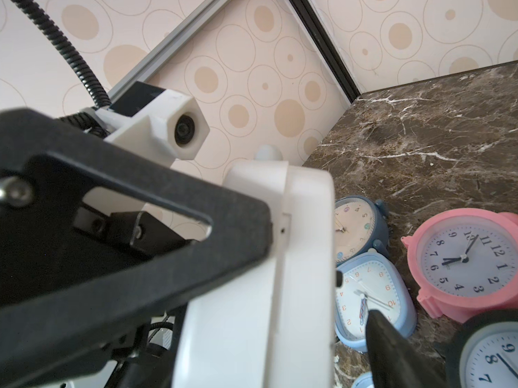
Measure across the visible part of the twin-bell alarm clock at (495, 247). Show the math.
True span: about 8.8 cm
Edge pixels: (492, 211), (502, 308)
Apparent span = sqrt((502 - 492)^2 + (308 - 211)^2) = 98 px
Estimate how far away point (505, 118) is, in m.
0.341
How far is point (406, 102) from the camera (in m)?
0.528
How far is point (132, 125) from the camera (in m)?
0.126
